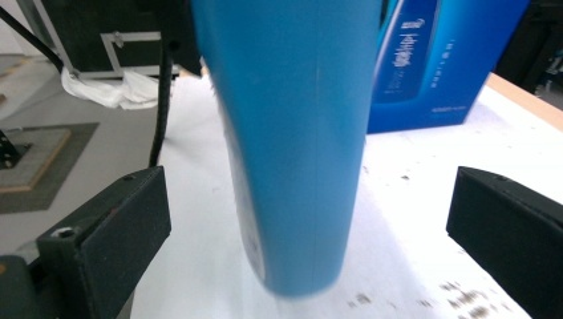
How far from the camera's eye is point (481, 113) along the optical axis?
1.314ft

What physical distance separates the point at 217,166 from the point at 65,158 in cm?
133.4

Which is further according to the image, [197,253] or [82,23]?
[82,23]

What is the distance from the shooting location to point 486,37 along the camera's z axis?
299mm

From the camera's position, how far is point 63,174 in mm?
1214

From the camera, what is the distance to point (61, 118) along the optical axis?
1.54 m

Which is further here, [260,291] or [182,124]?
[182,124]

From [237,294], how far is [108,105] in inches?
69.67

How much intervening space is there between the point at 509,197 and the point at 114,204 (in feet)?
0.32

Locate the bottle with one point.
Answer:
(295, 141)

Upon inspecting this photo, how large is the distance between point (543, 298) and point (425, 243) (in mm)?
190

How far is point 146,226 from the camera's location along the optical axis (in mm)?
79

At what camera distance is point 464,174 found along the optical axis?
8.6 centimetres

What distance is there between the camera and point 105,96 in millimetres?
1647

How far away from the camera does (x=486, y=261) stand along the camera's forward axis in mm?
80

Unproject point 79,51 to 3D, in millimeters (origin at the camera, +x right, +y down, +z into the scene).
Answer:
(-1147, -620, 1628)

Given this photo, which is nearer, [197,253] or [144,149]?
[197,253]

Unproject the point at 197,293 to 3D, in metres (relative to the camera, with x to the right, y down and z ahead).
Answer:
(-0.060, 0.096, 0.208)
